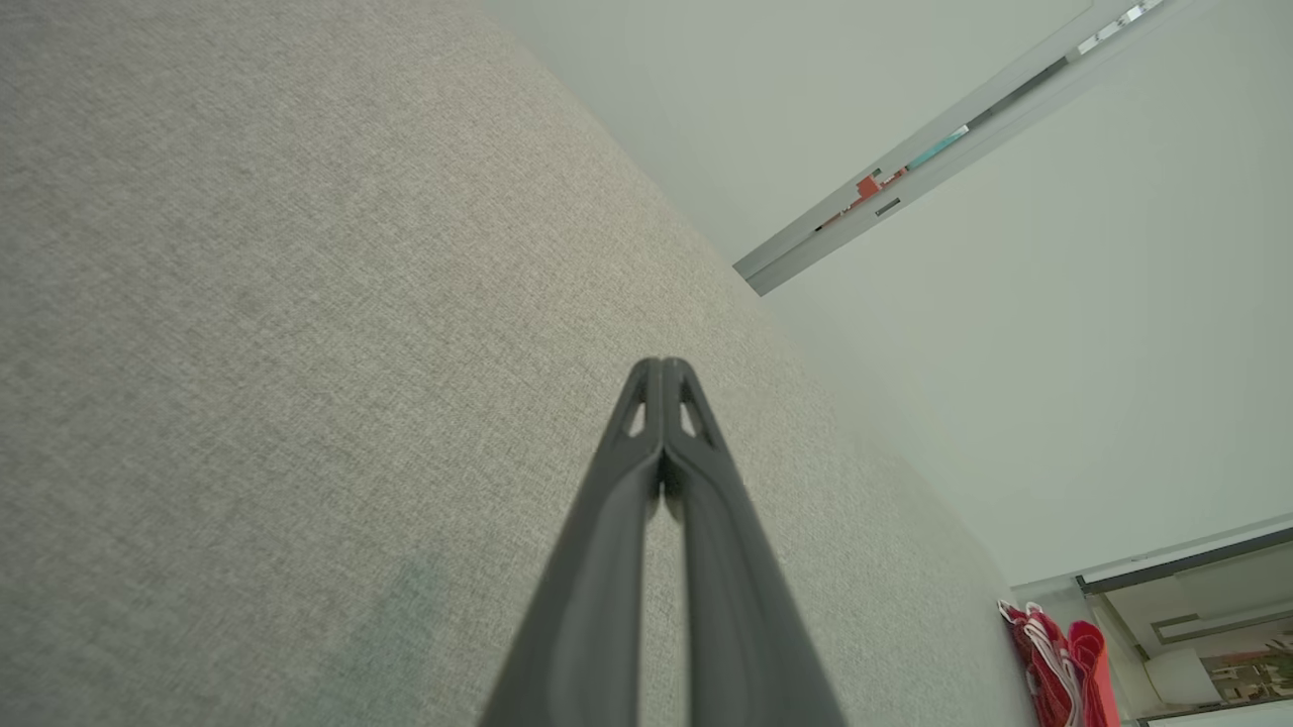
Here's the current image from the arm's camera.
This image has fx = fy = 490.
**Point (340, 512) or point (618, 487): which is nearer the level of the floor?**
Point (340, 512).

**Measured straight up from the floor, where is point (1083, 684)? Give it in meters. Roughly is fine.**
0.04 m.

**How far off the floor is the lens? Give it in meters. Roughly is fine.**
0.17 m.

